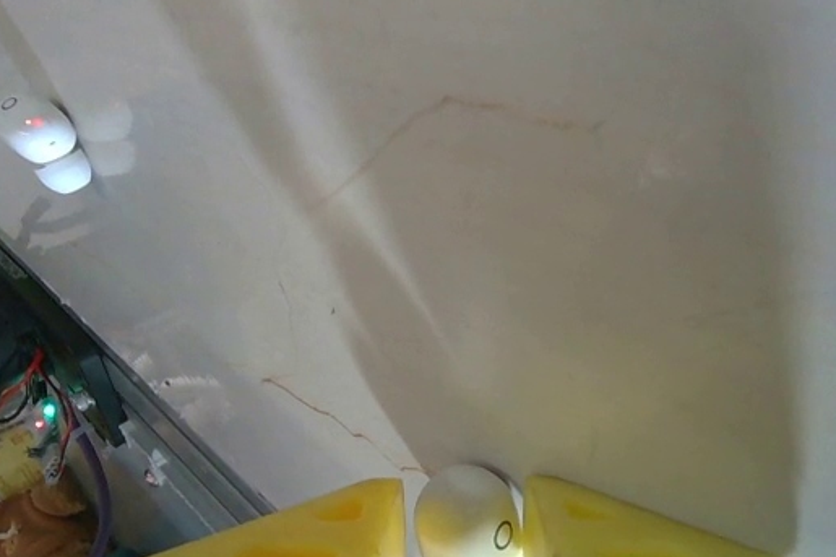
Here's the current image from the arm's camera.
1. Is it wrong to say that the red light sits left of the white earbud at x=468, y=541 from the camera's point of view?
no
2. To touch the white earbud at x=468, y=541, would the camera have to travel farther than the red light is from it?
no
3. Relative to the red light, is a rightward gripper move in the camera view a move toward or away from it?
away from
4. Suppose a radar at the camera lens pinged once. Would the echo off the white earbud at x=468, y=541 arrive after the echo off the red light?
no
